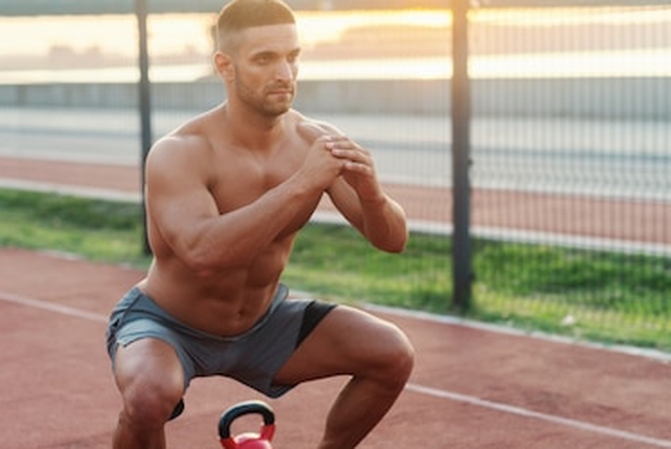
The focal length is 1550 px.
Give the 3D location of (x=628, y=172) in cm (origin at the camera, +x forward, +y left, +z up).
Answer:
(1886, -353, 63)

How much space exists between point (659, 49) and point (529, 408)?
5581 millimetres

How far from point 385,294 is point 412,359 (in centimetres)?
574

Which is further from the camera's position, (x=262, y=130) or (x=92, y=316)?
(x=92, y=316)

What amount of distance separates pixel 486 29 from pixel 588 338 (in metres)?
3.33

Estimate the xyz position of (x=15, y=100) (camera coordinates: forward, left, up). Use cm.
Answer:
(4824, 1004, 391)

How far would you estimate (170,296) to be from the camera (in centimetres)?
540

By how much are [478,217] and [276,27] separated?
1186 cm

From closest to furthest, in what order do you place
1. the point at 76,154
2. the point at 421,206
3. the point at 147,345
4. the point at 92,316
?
1. the point at 147,345
2. the point at 92,316
3. the point at 421,206
4. the point at 76,154

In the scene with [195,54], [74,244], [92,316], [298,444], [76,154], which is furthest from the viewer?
[195,54]

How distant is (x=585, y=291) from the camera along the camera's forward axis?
11610 mm

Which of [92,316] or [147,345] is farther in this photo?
[92,316]

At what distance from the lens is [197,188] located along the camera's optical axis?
5.11 meters

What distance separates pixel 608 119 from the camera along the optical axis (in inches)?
810

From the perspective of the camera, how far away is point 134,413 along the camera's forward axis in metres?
4.99

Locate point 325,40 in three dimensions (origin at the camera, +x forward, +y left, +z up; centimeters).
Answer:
(3768, 25, 446)

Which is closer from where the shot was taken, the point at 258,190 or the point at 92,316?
the point at 258,190

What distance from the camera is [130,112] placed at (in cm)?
3935

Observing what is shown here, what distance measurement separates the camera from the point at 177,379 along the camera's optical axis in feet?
16.6

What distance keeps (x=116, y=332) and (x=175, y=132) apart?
76 centimetres

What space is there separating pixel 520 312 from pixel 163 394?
5804mm

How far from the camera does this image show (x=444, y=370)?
345 inches

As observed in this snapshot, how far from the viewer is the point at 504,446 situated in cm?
702
